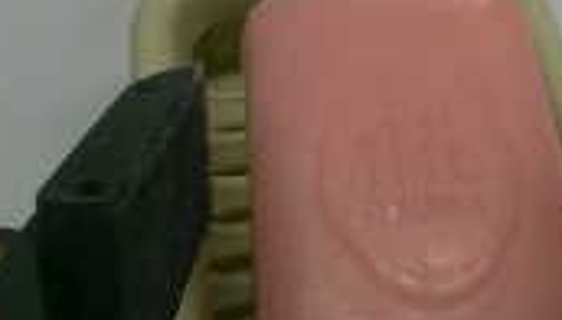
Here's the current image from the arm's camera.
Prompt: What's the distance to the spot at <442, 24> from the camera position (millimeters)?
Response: It's about 118 millimeters away.

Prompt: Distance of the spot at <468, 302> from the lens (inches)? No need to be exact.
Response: Depth: 4 inches.

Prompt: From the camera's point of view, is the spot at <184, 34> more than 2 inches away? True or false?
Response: True.

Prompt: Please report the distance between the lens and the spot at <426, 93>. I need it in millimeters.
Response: Its depth is about 112 millimeters.

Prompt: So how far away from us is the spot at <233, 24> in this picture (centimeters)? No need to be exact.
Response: Close to 15 centimeters.

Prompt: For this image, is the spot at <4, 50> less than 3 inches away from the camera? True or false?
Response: False.

